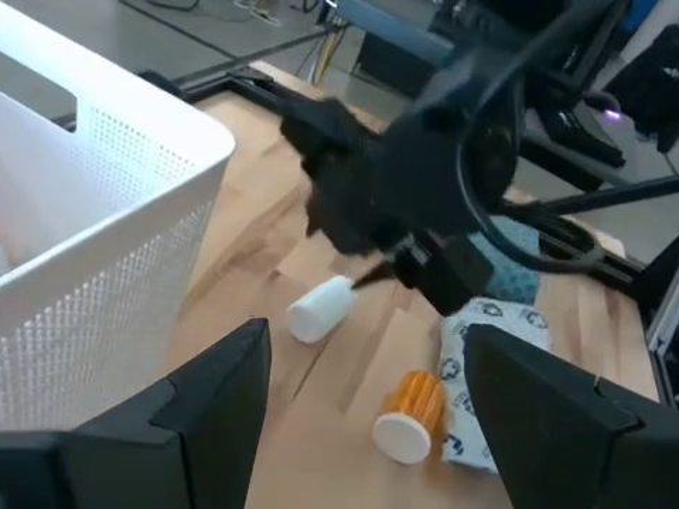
From the fingertips, the distance to the white cap at column 320, row 308 comes to 11.7 inches.
